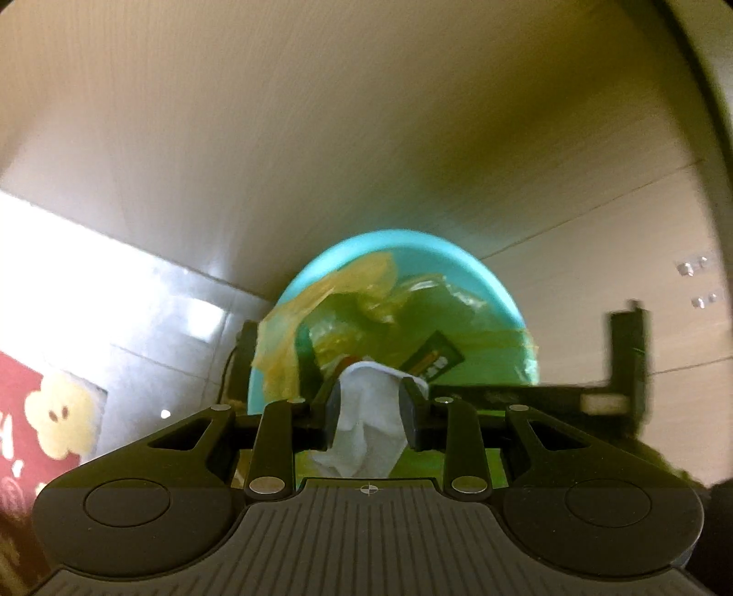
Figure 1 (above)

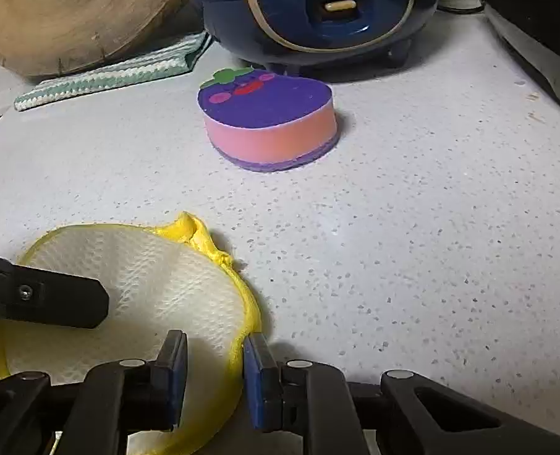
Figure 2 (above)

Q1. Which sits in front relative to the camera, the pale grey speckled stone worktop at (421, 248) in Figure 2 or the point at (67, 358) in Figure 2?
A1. the point at (67, 358) in Figure 2

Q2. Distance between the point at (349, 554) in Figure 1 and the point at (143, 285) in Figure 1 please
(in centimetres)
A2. 74.5 centimeters

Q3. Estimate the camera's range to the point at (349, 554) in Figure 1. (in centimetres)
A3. 4.3 centimeters

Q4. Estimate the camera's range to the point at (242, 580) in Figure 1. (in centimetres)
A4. 3.5 centimeters

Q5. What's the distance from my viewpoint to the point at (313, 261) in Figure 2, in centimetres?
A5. 21.4 centimeters

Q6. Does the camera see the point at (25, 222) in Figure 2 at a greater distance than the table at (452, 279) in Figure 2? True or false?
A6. true

